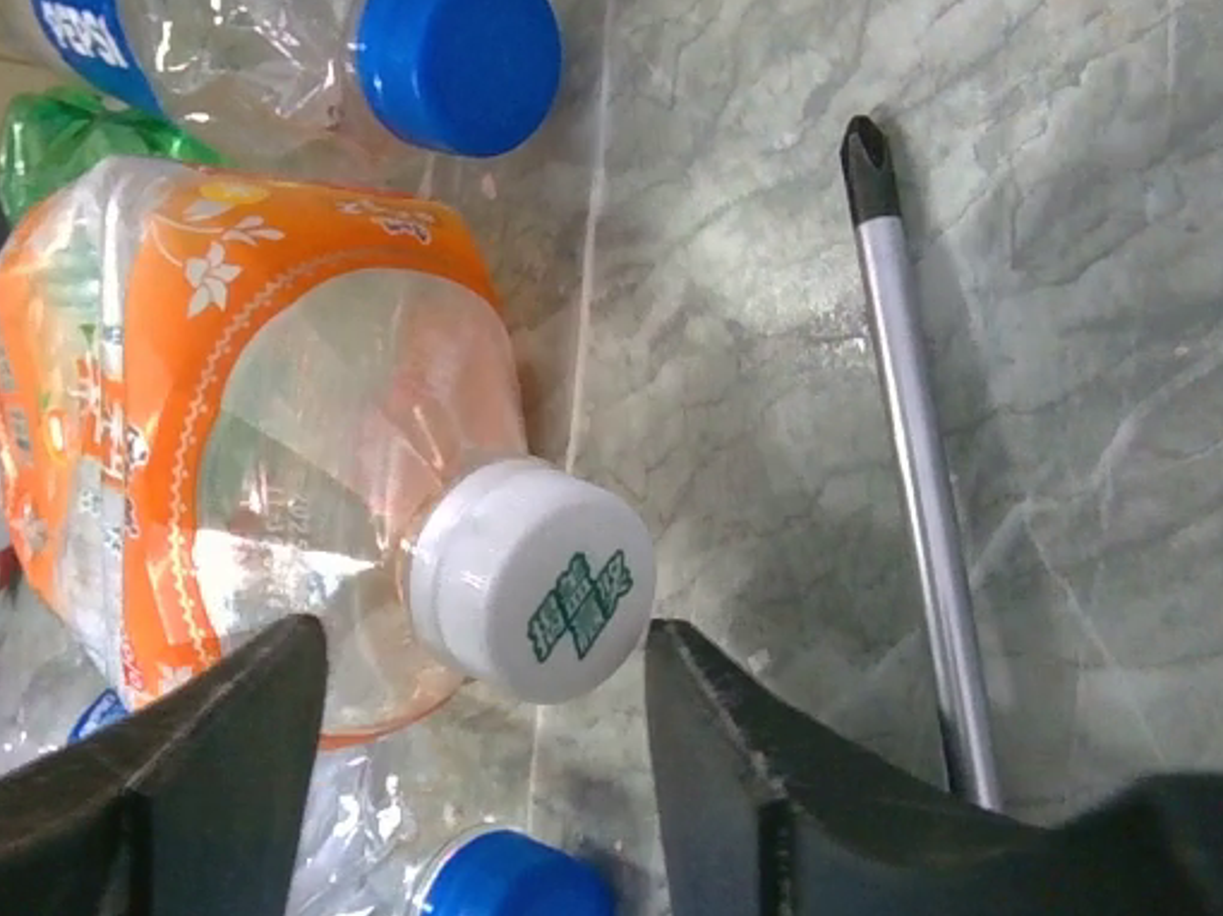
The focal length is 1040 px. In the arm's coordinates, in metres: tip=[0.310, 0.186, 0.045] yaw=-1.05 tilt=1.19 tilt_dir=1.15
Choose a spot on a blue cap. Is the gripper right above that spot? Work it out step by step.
Blue cap: at (461, 44)
Spot straight below the gripper: (487, 639)
Gap right in the picture ~ -0.015 m
Gap up in the picture ~ 0.090 m
Picture right, in the arm's axes = (cos(yaw), sin(yaw)) = (cos(-1.05), sin(-1.05)) = (0.498, -0.867)
Picture up, in the arm's axes = (-sin(yaw), cos(yaw)) = (0.867, 0.498)
Move = gap right * picture right + gap up * picture up = -0.015 * (0.498, -0.867) + 0.090 * (0.867, 0.498) = (0.071, 0.058) m
Target = tip + move = (0.310, 0.186) + (0.071, 0.058) = (0.381, 0.244) m
Distance to move = sqrt(0.071**2 + 0.058**2) = 0.092 m
Lined up (within 0.02 m)? 0.092 >= 0.02, so no
